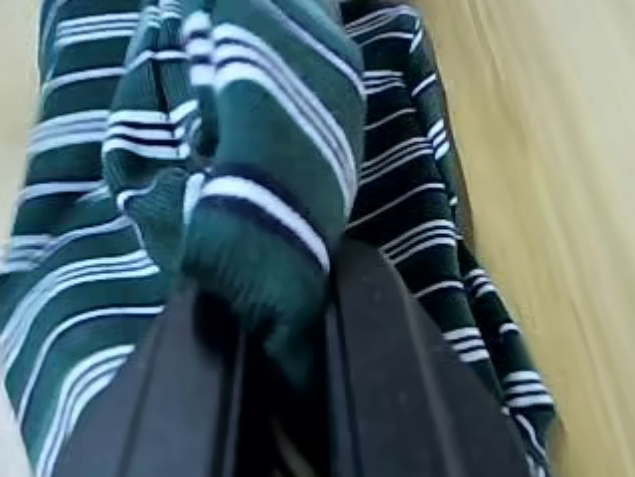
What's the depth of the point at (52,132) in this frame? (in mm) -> 205 millimeters
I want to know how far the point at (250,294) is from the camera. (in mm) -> 70 millimeters
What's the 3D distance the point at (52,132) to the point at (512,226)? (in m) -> 0.160 meters
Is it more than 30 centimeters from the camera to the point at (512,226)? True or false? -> false
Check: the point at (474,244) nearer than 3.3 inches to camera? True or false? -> false
